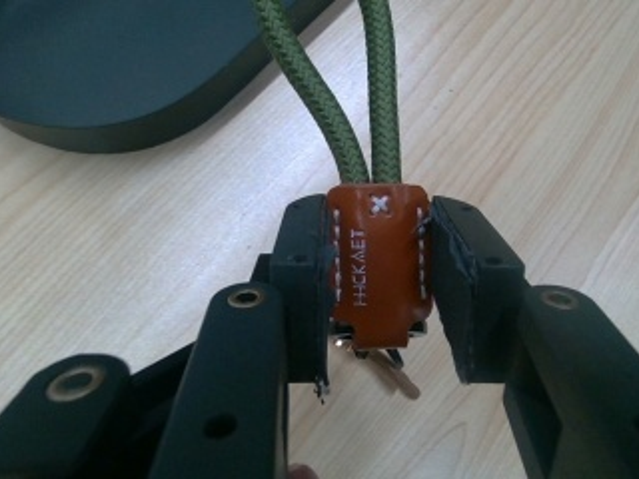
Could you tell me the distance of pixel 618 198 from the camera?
0.730 ft

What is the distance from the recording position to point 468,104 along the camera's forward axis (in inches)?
8.90

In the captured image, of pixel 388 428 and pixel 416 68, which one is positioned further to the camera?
pixel 416 68

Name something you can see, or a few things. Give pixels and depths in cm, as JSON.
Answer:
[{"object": "brown leather key fob", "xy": [378, 264], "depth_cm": 9.9}]

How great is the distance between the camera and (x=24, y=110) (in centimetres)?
21.2

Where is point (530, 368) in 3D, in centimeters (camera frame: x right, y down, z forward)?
(3.7, 2.2, 7.2)

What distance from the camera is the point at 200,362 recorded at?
0.205 feet

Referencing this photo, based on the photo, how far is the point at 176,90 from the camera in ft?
0.717

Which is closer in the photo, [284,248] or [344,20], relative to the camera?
[284,248]

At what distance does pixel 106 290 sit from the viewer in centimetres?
19.9

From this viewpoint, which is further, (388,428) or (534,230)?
(534,230)

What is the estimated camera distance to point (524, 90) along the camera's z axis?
0.754ft

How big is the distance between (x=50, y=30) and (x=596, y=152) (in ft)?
0.942

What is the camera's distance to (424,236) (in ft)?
0.332

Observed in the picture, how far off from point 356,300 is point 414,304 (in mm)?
14

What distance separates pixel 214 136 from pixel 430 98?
0.112 metres

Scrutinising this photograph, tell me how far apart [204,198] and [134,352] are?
0.246ft

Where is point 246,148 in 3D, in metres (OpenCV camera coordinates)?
(-0.035, -0.044, 0.215)
